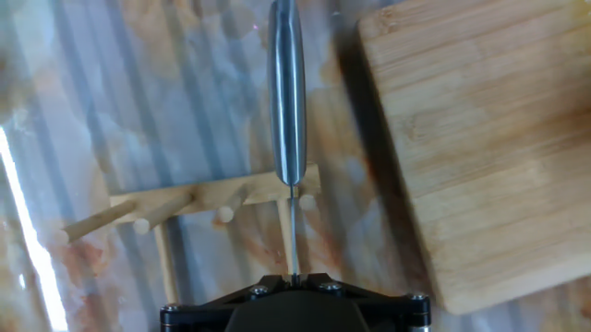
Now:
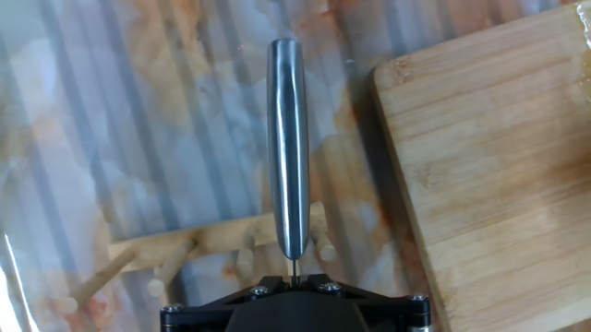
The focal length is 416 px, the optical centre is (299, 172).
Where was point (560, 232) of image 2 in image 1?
[552, 186]
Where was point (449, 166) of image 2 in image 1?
[435, 117]
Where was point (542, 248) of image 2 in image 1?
[533, 202]
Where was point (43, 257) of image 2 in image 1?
[44, 204]
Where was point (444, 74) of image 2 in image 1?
[431, 23]
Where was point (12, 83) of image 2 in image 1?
[15, 39]
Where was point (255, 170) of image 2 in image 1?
[243, 123]
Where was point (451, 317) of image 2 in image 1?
[437, 270]
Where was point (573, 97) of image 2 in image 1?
[567, 47]
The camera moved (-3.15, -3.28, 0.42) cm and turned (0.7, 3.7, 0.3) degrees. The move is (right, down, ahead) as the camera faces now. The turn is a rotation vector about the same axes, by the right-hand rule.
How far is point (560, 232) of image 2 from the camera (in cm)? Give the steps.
Match in image 1: (552, 186)
Lens distortion: small
With the camera's turn undone = (552, 186) rotated by (-0.7, -3.7, -0.3) degrees = (517, 189)
Parallax in x = 517 - 560 = -43 px
Pixels from centre = 517 - 299 = 218 px
Depth = (focal length * move right - pixels from centre * move ahead) / parallax = (416 * (-3.15) - 218 * 0.42) / (-43) = (-1310.4 - 91.56) / (-43) = -1401.96 / (-43) = 32.6 cm
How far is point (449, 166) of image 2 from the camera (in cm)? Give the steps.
Match in image 1: (435, 117)
Lens distortion: small
With the camera's turn undone = (435, 117) rotated by (-0.7, -3.7, -0.3) degrees = (405, 123)
Parallax in x = 405 - 449 = -44 px
Pixels from centre = 405 - 299 = 106 px
Depth = (focal length * move right - pixels from centre * move ahead) / parallax = (416 * (-3.15) - 106 * 0.42) / (-44) = (-1310.4 - 44.52) / (-44) = -1354.92 / (-44) = 30.8 cm
